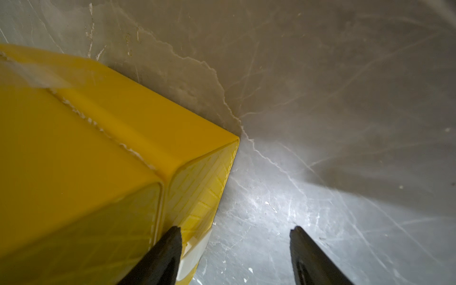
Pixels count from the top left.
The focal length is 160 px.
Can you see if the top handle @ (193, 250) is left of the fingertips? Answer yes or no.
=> Yes.
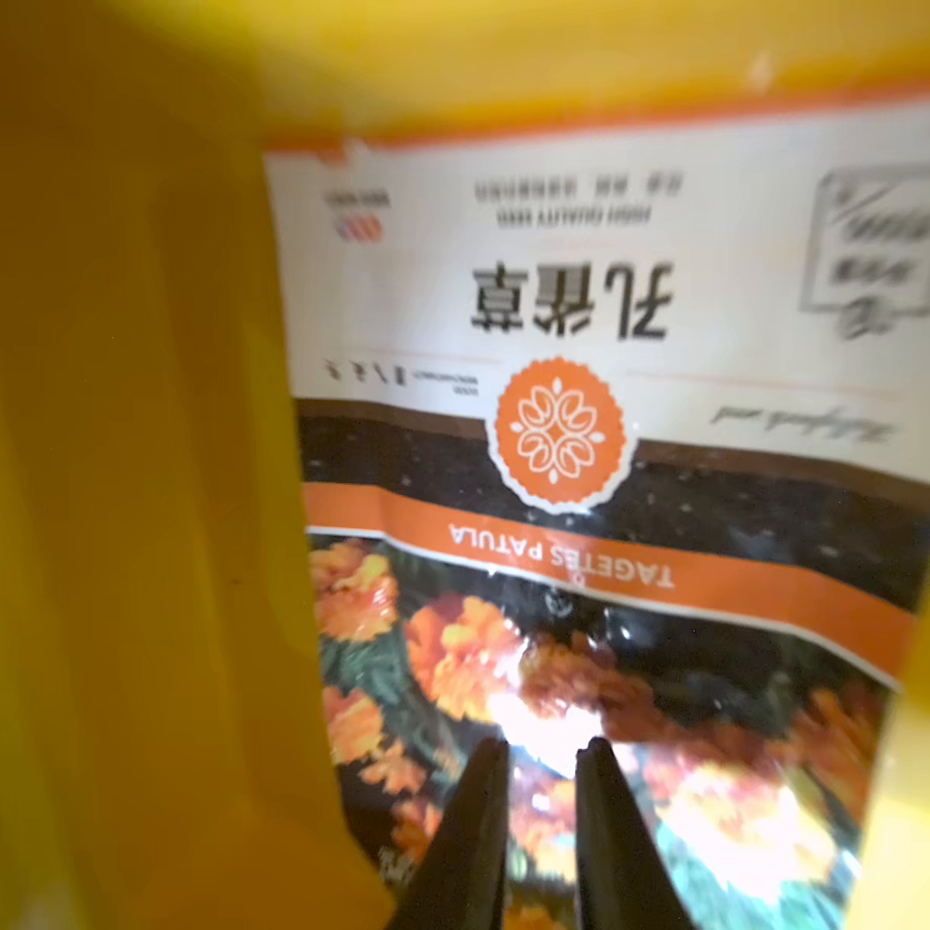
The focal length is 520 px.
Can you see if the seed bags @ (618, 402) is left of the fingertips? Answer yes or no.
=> No.
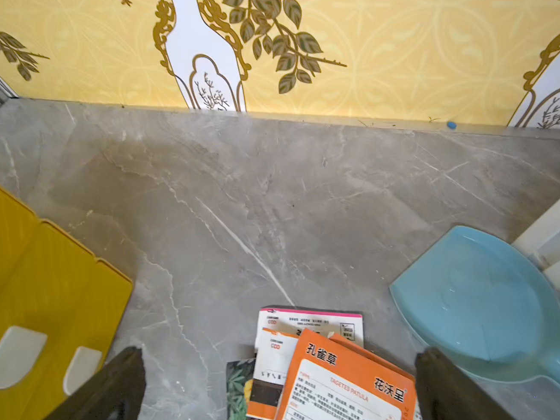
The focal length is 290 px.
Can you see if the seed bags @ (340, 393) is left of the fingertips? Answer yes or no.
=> No.
